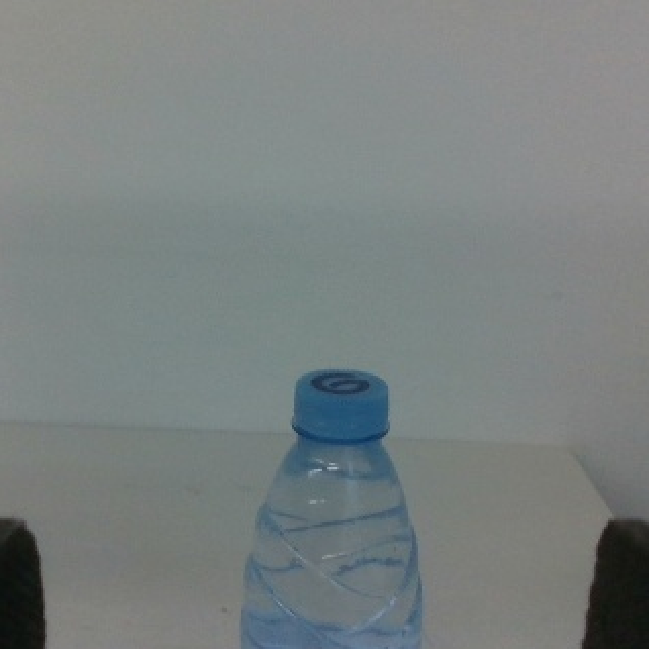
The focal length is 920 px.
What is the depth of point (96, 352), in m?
0.645
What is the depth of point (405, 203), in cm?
59.9
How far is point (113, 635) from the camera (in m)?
0.434
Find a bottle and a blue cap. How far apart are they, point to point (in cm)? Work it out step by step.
Bottle: pixel (335, 586), depth ≈ 30.0 cm
Blue cap: pixel (339, 415), depth ≈ 30.0 cm
Gap in the image plane ≈ 5.6 cm
Depth gap = 30.0 - 30.0 = 0.0 cm
Distance = sqrt(gap in the image plane^2 + depth gap^2) = sqrt(5.6^2 + 0.0^2) = 5.6 cm
